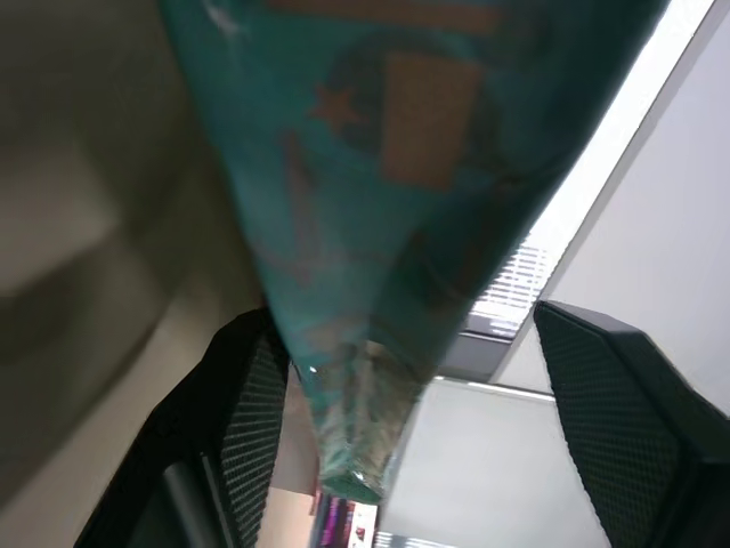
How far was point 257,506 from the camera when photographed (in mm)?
80

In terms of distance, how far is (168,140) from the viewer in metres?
0.07

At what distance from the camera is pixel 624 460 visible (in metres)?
0.07

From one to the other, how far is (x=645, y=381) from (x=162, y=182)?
0.08m

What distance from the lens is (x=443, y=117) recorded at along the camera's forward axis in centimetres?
5.2

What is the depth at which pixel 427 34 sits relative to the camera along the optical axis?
0.150ft

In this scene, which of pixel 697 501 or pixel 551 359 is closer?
pixel 697 501

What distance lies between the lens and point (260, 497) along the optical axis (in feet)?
0.27

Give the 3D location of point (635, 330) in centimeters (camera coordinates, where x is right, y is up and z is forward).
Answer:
(4.5, -0.8, 7.5)

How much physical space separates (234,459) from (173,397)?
0.52 inches

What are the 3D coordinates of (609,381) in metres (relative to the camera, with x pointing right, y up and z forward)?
(0.041, -0.017, 0.074)

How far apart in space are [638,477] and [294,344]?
2.35 inches

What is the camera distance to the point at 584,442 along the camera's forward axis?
8.3 cm

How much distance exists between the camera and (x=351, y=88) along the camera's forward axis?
0.169ft

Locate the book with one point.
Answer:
(389,172)

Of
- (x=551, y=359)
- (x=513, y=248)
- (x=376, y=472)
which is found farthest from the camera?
(x=376, y=472)

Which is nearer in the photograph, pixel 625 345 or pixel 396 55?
pixel 396 55
